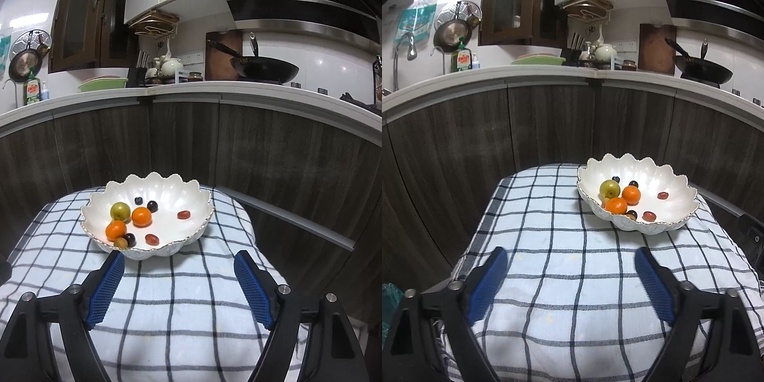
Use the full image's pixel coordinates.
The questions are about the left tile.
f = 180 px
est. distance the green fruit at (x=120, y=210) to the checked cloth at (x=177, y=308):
9.6 in
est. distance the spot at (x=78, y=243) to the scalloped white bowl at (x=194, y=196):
11.5 in
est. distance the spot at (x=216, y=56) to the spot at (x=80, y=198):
45.6 in
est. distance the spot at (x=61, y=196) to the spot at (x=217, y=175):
24.8 in
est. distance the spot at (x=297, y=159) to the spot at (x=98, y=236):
22.1 in
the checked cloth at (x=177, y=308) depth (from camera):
8.9 in
